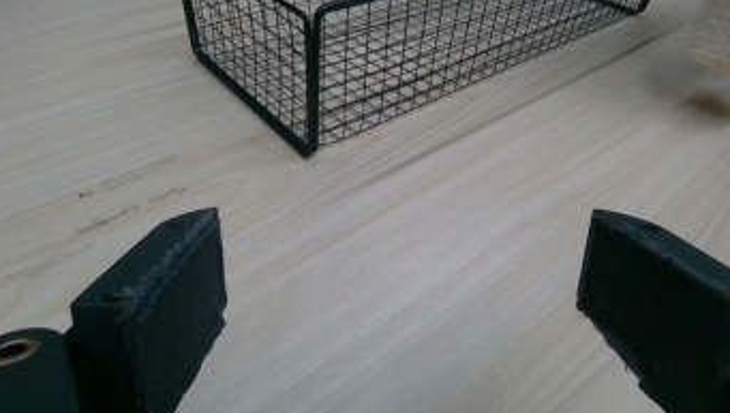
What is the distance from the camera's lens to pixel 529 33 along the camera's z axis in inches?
14.94

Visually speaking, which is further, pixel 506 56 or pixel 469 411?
pixel 506 56

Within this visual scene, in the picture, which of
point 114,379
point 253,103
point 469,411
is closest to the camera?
point 114,379

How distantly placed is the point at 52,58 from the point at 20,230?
17.2cm

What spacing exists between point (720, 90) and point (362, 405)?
0.343 m

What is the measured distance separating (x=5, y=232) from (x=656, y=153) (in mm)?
347

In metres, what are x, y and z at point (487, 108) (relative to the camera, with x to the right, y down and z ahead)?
(0.079, -0.064, 0.303)

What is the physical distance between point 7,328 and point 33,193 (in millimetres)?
80

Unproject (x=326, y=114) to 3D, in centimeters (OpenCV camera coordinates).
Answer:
(-2.4, -5.7, 28.7)

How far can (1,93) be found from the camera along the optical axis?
291 mm

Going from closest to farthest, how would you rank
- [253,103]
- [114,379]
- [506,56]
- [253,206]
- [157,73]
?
[114,379]
[253,206]
[253,103]
[157,73]
[506,56]

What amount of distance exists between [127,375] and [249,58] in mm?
302

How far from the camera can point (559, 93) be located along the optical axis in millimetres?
320

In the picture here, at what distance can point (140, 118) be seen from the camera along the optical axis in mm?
278

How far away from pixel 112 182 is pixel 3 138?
0.271 ft

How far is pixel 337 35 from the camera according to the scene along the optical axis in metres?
0.365

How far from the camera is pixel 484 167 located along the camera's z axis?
259 mm

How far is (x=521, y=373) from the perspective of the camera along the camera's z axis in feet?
0.570

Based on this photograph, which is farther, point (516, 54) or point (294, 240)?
point (516, 54)

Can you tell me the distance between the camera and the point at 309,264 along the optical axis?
206 millimetres

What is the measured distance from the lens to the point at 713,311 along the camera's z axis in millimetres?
67

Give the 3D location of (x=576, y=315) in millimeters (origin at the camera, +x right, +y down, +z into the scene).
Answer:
(88, 45, 193)

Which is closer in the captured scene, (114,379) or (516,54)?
(114,379)
